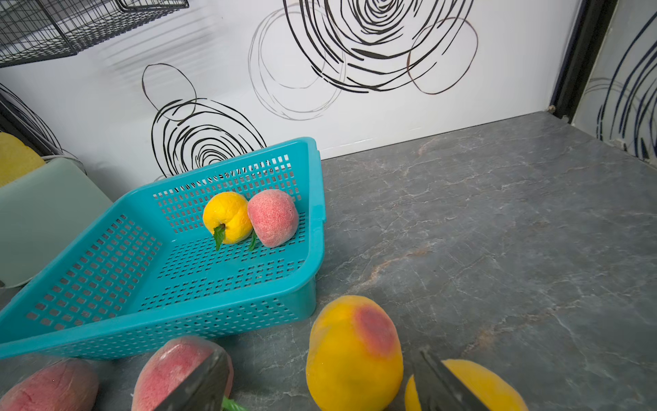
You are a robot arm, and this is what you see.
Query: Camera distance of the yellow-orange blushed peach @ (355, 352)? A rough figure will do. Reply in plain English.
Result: The yellow-orange blushed peach @ (355, 352) is at a depth of 153mm.
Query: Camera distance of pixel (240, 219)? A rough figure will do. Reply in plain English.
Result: Pixel (240, 219) is at a depth of 347mm.
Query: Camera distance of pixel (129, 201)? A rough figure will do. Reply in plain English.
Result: Pixel (129, 201) is at a depth of 398mm.
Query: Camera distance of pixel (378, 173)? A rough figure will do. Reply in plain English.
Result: Pixel (378, 173) is at a depth of 426mm.
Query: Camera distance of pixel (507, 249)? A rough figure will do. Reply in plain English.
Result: Pixel (507, 249) is at a depth of 252mm.
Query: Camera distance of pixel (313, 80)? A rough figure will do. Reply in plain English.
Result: Pixel (313, 80) is at a depth of 479mm.
